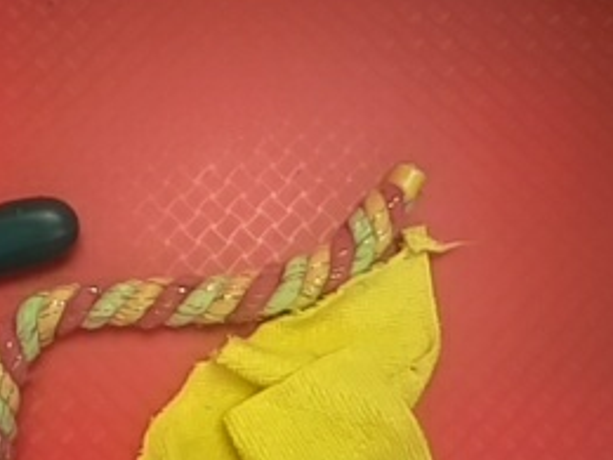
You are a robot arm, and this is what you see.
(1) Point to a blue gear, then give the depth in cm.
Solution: No blue gear in view, so I can't say.
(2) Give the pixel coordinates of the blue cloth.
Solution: There isn't a blue cloth in this view.
